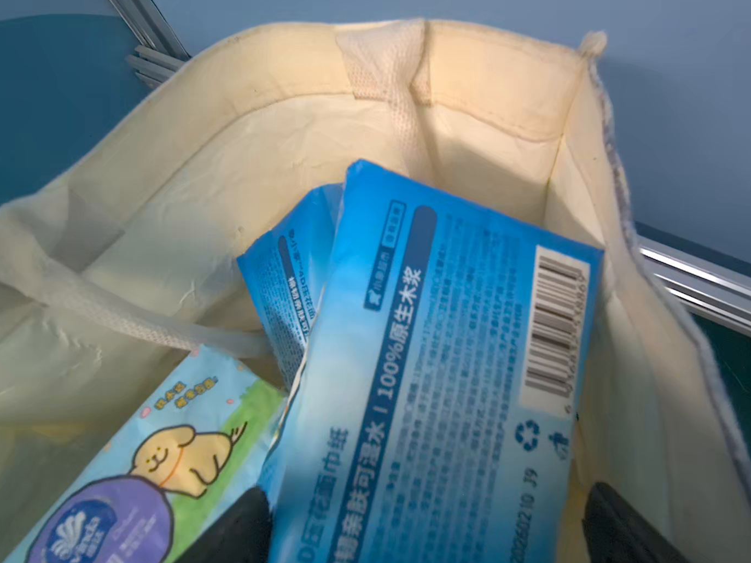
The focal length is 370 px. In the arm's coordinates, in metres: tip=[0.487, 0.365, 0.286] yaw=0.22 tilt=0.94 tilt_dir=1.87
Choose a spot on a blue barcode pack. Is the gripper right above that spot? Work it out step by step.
Blue barcode pack: at (432, 390)
Spot straight below the gripper: (417, 520)
Error right in the picture ≈ 0.005 m
Error up in the picture ≈ 0.029 m
Picture right, in the arm's axes = (cos(yaw), sin(yaw)) = (cos(0.22), sin(0.22)) = (0.976, 0.218)
Picture up, in the arm's axes = (-sin(yaw), cos(yaw)) = (-0.218, 0.976)
Move = error right * picture right + error up * picture up = 0.005 * (0.976, 0.218) + 0.029 * (-0.218, 0.976) = (-0.001, 0.029) m
Goal = tip + move = (0.487, 0.365) + (-0.001, 0.029) = (0.486, 0.394) m
Distance to move = sqrt((-0.001)^2 + 0.029^2) = 0.029 m
Lined up (within 0.02 m)? 0.029 >= 0.02, so no
